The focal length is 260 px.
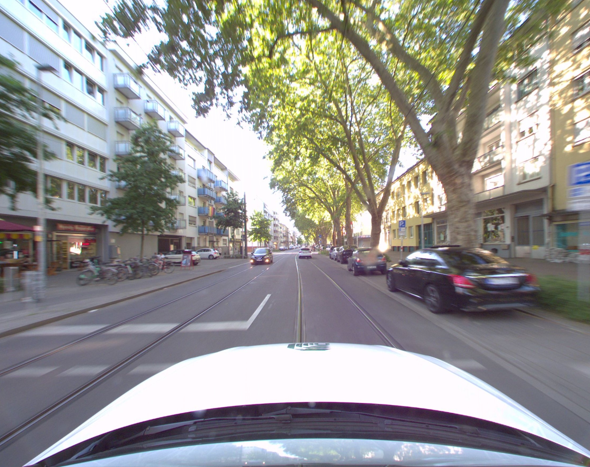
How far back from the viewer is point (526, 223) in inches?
742

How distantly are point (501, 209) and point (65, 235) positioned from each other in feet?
122

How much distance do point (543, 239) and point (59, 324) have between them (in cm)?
2489

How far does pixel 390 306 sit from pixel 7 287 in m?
13.5

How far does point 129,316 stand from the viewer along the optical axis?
625 cm

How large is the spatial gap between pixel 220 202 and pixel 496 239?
126 ft

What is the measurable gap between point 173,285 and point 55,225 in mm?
13405

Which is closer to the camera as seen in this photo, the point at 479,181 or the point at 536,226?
the point at 536,226

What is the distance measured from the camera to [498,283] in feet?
15.3

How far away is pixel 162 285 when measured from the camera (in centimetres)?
1109

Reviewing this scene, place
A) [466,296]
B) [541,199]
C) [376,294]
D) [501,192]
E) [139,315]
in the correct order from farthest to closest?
[501,192] → [541,199] → [376,294] → [139,315] → [466,296]

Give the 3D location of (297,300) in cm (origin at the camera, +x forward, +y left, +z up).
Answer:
(741, -9, -193)

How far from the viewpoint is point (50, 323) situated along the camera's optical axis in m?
5.83

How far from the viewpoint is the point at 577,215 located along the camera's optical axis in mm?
15842

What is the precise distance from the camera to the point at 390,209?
49.3 metres

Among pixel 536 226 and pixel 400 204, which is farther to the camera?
pixel 400 204

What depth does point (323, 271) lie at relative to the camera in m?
15.8

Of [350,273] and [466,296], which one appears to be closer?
[466,296]

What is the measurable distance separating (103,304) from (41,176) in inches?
282

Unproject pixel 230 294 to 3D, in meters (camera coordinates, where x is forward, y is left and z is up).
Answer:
(8.93, 2.20, -2.09)

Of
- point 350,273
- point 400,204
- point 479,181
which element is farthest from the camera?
point 400,204

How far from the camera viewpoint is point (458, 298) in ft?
15.8

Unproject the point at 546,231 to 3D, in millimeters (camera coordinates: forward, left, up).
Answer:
(16350, -16608, 99)
